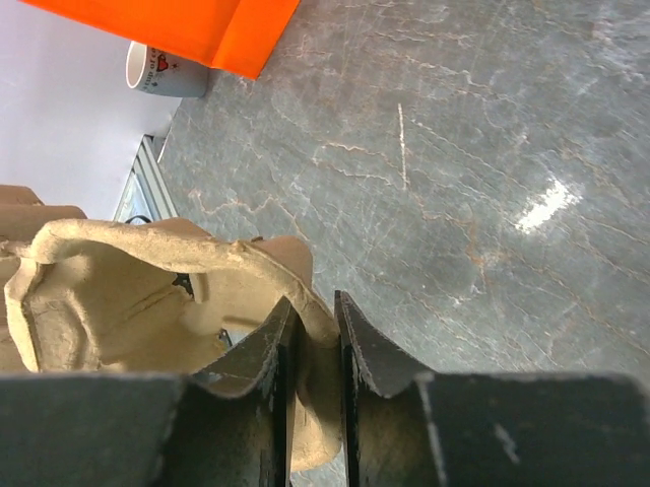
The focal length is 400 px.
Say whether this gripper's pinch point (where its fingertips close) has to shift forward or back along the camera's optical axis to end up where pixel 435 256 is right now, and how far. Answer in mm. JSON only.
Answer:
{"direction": "forward", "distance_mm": 140}

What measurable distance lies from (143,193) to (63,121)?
0.158m

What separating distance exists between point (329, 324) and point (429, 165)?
21.0 cm

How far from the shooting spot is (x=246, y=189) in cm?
46.4

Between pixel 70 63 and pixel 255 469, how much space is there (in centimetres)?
67.3

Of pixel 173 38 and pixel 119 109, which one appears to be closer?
pixel 173 38

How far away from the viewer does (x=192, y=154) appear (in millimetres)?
563

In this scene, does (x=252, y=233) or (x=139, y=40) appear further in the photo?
(x=252, y=233)

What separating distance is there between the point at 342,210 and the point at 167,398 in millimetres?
327

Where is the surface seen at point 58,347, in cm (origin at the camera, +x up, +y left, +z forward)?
(-3.6, 9.2, 13.6)

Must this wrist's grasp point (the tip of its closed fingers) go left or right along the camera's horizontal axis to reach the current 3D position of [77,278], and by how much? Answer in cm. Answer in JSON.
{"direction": "left", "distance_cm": 8.0}

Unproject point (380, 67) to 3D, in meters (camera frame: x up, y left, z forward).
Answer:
(0.147, -0.047, 0.328)

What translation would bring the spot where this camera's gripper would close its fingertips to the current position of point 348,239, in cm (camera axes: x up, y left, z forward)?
(2.5, -2.5, 20.1)

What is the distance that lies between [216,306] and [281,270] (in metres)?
0.063

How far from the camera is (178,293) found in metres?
0.165

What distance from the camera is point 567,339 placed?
0.746 ft

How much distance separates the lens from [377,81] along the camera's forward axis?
329mm

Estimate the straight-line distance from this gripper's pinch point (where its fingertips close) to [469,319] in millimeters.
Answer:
161

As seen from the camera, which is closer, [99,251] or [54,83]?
[99,251]

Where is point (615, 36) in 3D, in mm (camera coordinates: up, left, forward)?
(113, -159, 214)

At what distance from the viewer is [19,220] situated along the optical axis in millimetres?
190

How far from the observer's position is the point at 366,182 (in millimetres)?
337

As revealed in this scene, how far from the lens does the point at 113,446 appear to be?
3.0 cm

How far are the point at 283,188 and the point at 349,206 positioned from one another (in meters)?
0.096

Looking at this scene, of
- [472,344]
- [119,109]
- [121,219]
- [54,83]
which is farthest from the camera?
[121,219]

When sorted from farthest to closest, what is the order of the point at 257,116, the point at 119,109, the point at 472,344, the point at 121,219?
the point at 121,219, the point at 119,109, the point at 257,116, the point at 472,344

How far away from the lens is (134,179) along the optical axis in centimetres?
72.4
